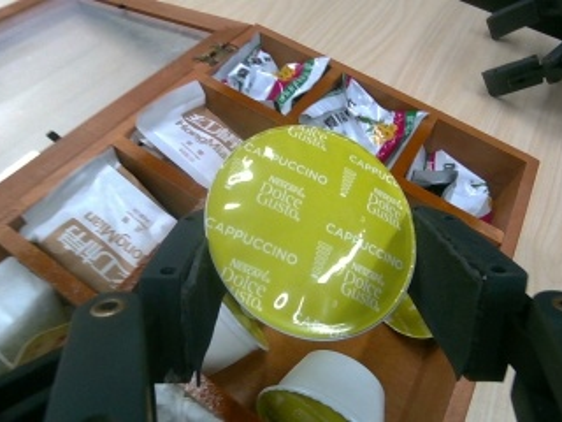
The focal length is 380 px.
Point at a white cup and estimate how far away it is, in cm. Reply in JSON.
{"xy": [329, 391], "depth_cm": 13.4}
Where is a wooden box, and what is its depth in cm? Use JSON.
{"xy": [427, 396], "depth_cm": 15.9}
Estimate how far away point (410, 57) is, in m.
0.343
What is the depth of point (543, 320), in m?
0.061
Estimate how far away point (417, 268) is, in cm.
9.3
